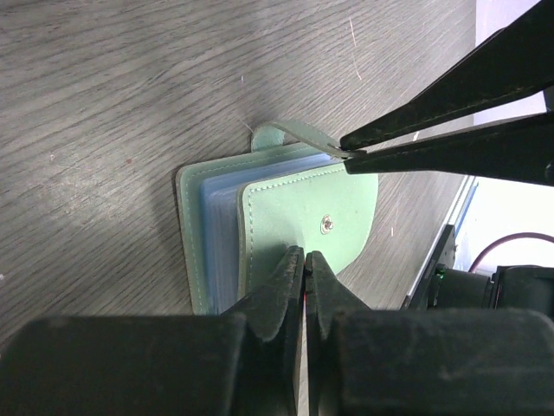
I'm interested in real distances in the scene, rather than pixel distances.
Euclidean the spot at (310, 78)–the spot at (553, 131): 13.2 centimeters
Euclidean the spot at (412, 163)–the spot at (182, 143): 8.1 centimeters
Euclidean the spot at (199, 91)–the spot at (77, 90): 4.4 centimeters
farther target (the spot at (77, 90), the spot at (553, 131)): the spot at (77, 90)
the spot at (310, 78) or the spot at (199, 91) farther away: the spot at (310, 78)
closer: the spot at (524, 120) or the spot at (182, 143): the spot at (524, 120)
